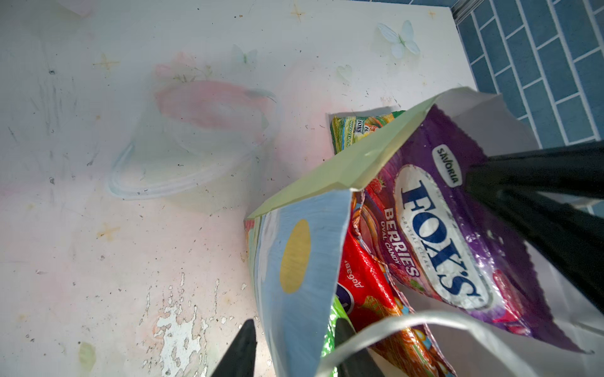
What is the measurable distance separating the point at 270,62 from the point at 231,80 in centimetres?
7.9

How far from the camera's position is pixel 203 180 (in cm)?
30.9

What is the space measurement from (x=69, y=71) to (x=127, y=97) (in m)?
0.07

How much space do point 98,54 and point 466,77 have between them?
762 mm

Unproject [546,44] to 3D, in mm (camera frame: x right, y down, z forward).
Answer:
(556, -328, 469)

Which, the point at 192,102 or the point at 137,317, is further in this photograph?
the point at 192,102

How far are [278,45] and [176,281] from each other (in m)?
0.40

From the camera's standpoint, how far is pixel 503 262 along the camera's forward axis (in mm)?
96

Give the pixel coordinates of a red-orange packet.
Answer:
(363, 278)

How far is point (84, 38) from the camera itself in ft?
0.94

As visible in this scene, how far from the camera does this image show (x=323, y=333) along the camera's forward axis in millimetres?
72

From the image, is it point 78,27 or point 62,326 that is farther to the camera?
point 78,27

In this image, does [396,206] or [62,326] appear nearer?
[396,206]

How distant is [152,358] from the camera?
26.5 centimetres

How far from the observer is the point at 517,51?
508 millimetres

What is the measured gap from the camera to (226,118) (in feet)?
1.09

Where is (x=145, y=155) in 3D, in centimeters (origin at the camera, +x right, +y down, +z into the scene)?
(-20.6, -6.1, 29.1)

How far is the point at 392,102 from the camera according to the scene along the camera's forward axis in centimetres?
44.8
